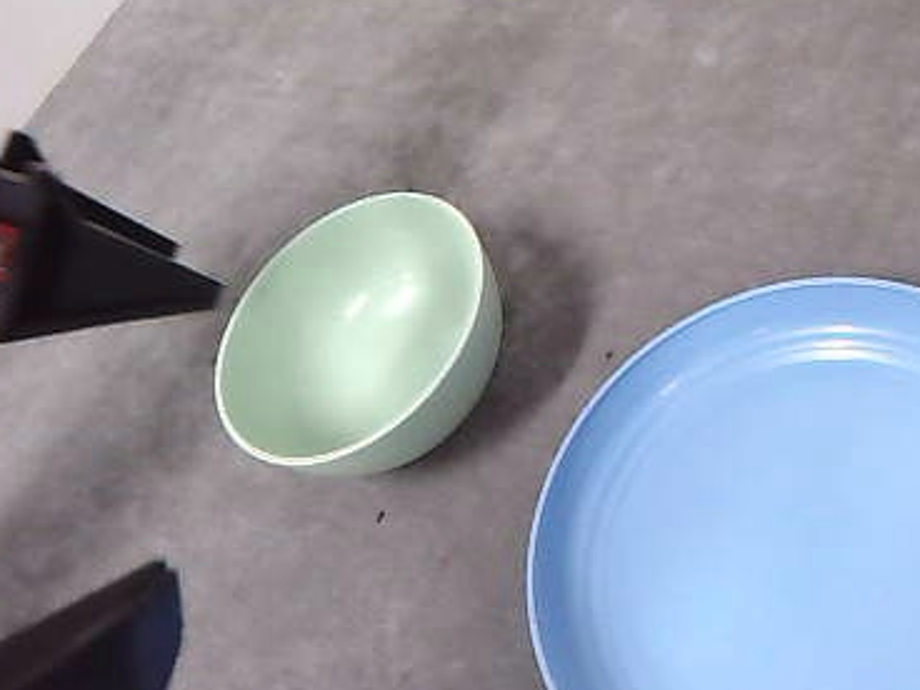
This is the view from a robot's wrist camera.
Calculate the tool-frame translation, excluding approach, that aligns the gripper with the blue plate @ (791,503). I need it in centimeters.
Right: 7.2 cm / down: 13.6 cm.
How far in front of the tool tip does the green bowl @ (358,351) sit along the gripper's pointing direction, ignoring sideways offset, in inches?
About 15.5 in.
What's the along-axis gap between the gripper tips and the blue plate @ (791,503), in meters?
About 0.253 m.
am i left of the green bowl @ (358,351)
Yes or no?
No.
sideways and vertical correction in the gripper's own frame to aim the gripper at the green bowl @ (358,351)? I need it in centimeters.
Left: 11.2 cm / down: 13.5 cm.
